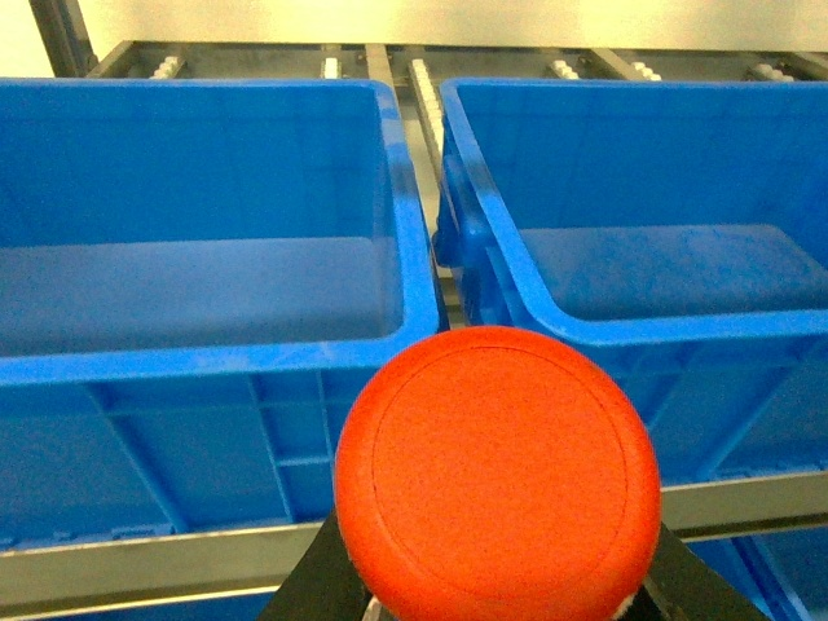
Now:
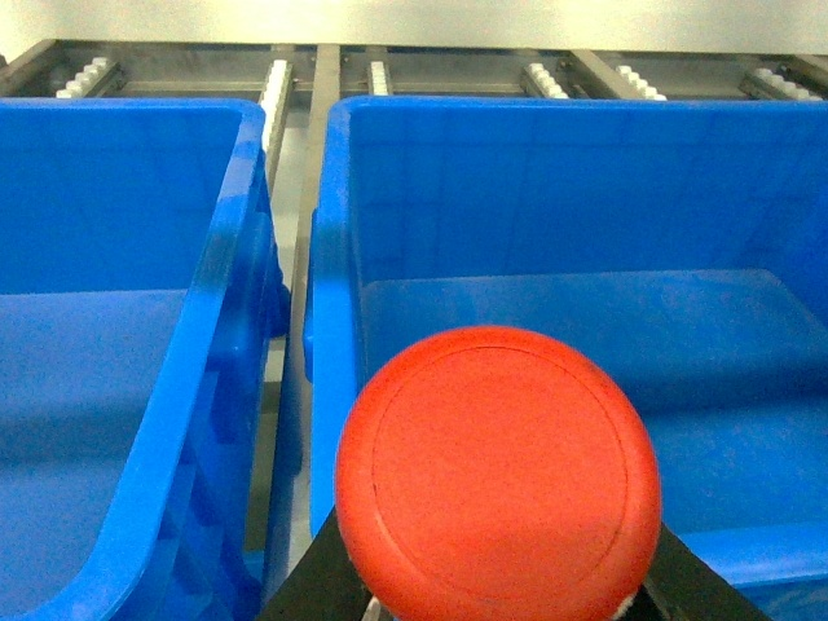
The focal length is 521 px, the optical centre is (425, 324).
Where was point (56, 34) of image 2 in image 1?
[134, 36]
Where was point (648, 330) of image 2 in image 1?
[679, 270]
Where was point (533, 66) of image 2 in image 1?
[557, 63]
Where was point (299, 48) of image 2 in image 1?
[346, 47]
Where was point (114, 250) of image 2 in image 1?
[252, 203]
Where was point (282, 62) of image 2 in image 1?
[333, 60]
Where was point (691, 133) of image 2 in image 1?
[714, 108]
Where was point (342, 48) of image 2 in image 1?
[386, 47]
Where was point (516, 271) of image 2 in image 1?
[569, 225]
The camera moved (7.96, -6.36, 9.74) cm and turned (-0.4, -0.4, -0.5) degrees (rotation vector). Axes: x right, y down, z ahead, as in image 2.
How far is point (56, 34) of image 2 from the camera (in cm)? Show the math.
In image 1: (134, 36)
Lens distortion: small
Corrected for the turn = (134, 36) rotated by (0.4, 0.4, 0.5) degrees = (140, 30)
Shift in x = 140 - 56 = 84 px
Pixels from centre = 140 - 425 = -285 px
Depth = (focal length × move right - pixels from centre × move ahead) / shift = (521 × 7.96 - (-285) × 9.74) / 84 = (4147.16 - (-2775.9)) / 84 = 6923.06 / 84 = 82.4 cm
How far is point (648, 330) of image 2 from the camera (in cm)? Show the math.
In image 1: (679, 270)
Lens distortion: small
Corrected for the turn = (679, 270) rotated by (0.4, 0.4, 0.5) degrees = (684, 268)
Shift in y = 268 - 330 = -62 px
Pixels from centre = 268 - 324 = -56 px
Depth = (focal length × move down - pixels from centre × move ahead) / shift = (521 × (-6.36) - (-56) × 9.74) / (-62) = (-3313.56 - (-545.44)) / (-62) = -2768.12 / (-62) = 44.6 cm
